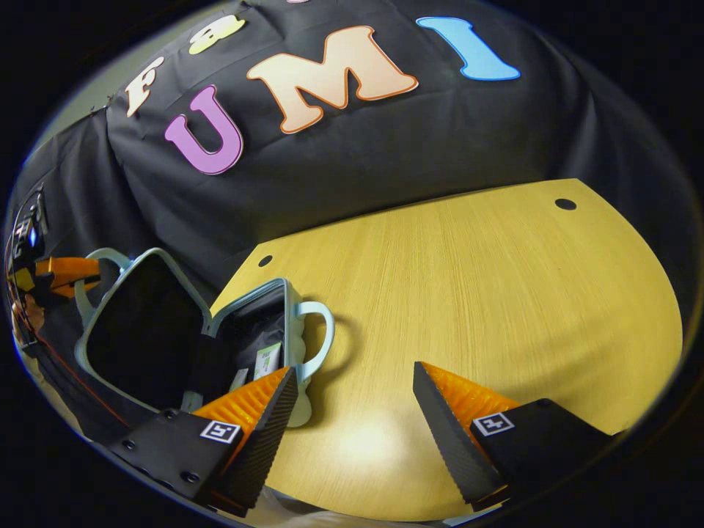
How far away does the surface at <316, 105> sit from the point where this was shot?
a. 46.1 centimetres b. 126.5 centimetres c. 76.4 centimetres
a.
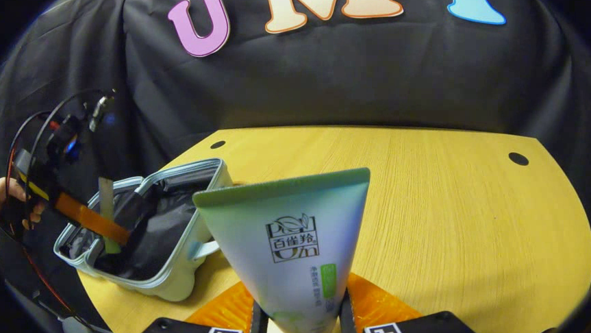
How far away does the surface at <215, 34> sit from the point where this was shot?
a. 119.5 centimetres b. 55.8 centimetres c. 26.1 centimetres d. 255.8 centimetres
b.
